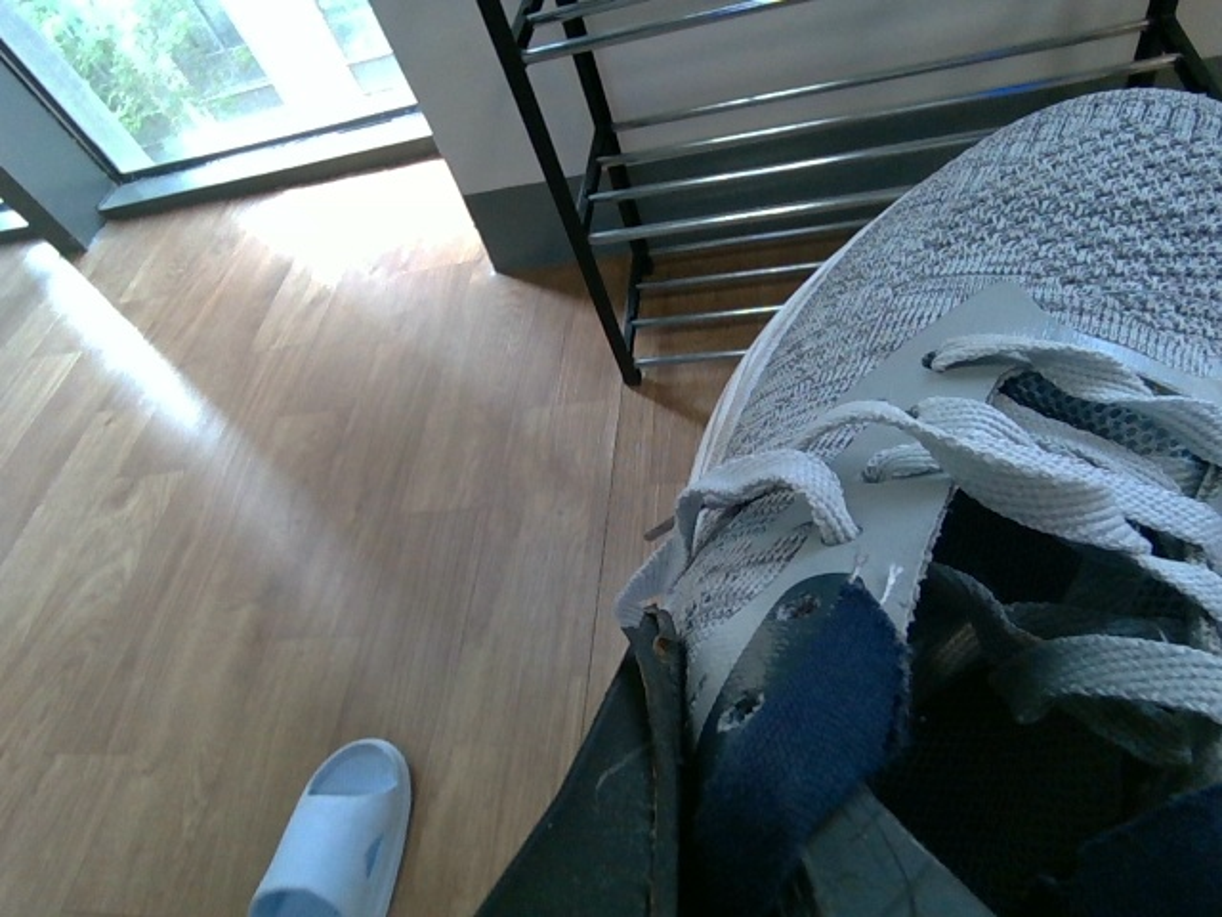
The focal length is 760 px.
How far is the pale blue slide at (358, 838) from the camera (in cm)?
61.6
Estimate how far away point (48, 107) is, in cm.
146.4
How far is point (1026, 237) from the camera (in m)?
0.129
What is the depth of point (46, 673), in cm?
82.6
